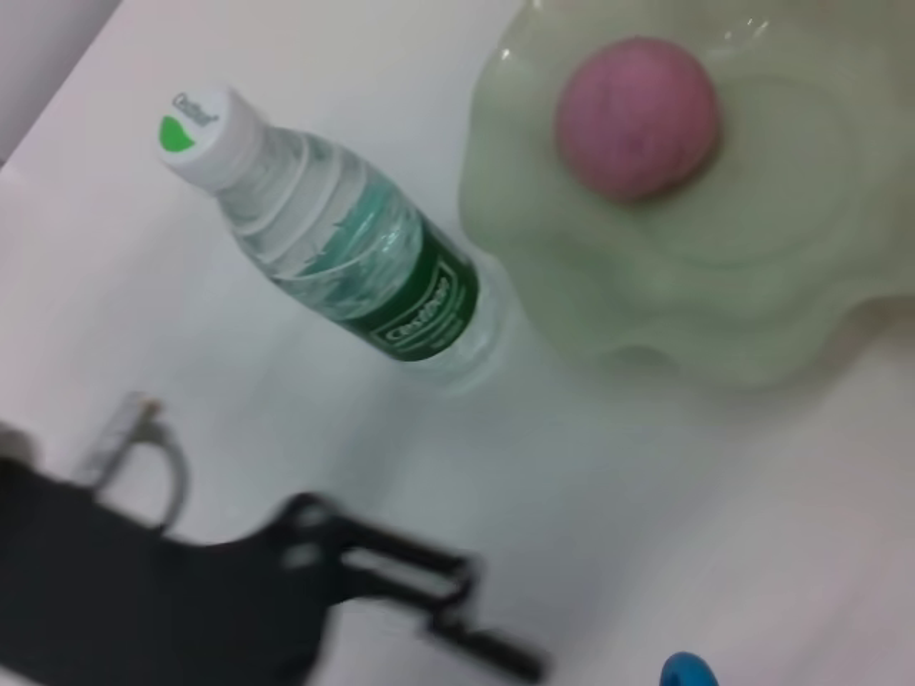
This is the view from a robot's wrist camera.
1. Counting the bottle near 345,243 and the peach, how many lie further right in the image than the peach: one or none?
none
2. Scanning this image right to left, as in Arabic, would you reach the peach before or after the centre?
before
